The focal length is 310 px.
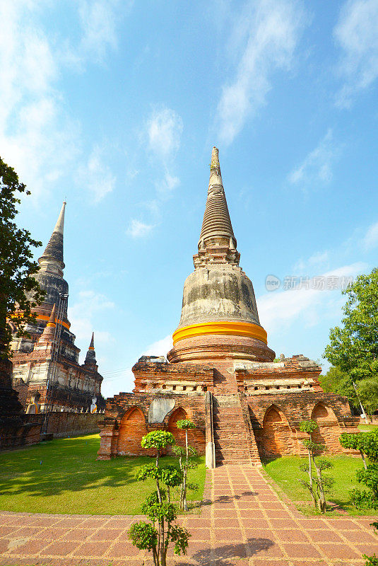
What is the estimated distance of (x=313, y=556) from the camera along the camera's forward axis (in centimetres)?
456

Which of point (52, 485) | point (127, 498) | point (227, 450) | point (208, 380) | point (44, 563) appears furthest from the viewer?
point (208, 380)

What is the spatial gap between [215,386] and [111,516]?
8.66 m

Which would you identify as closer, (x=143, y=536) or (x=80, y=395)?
(x=143, y=536)

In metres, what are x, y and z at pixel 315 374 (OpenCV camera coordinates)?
(5.72, 4.14, 13.88)

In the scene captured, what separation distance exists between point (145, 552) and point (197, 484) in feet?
10.0

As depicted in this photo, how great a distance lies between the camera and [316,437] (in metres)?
11.8

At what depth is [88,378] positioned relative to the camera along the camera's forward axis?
3291 centimetres

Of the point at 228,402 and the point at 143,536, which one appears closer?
the point at 143,536

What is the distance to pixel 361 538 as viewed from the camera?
200 inches

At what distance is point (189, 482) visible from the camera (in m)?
8.34

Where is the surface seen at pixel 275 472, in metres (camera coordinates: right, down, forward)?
(2.63, 5.77, 9.38)

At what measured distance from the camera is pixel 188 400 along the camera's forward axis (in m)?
12.6

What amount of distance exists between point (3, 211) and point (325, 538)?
1216 centimetres

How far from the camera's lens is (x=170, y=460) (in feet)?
34.9

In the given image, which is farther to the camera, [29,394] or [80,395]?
[80,395]

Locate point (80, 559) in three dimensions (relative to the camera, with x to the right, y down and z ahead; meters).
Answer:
(-1.59, 4.08, 4.53)

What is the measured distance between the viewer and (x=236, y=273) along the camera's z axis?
67.2ft

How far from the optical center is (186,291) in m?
20.9

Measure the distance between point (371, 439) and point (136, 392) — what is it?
9482 mm

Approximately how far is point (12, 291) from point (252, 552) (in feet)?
31.5

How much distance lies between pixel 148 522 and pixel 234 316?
13271 mm

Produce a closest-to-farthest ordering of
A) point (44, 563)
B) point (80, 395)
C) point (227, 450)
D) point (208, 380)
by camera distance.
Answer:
point (44, 563) < point (227, 450) < point (208, 380) < point (80, 395)
